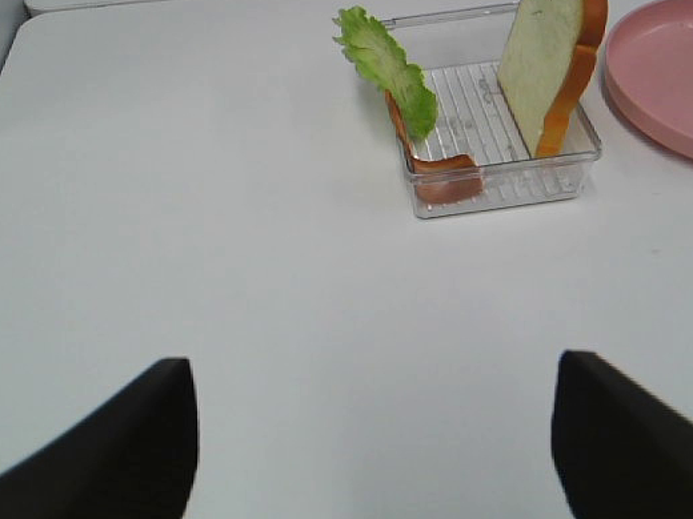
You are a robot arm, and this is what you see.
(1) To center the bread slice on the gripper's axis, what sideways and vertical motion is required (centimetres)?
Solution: right 13.2 centimetres and up 5.1 centimetres
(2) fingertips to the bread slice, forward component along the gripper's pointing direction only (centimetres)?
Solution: about 35.9 centimetres
